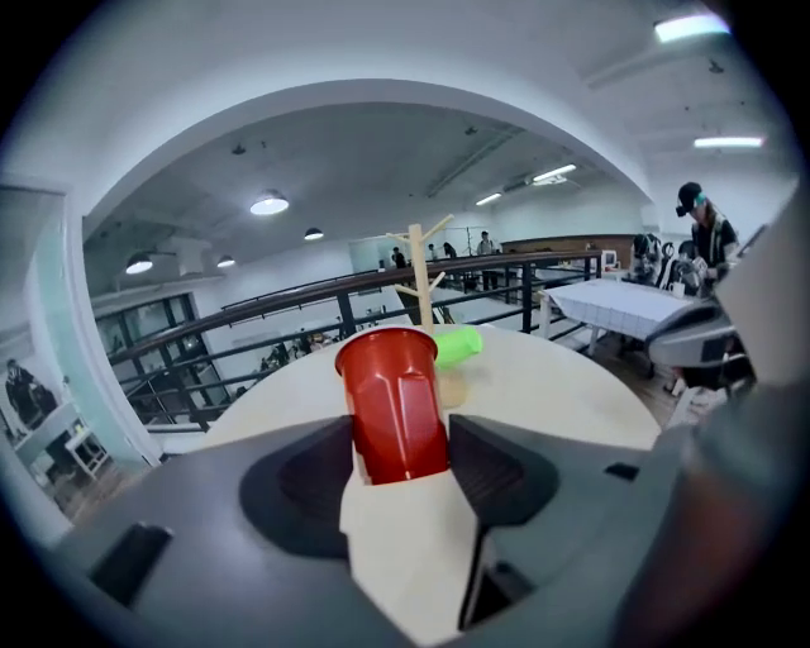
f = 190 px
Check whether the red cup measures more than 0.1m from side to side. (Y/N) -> N
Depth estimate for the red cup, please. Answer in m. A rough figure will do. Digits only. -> 0.09
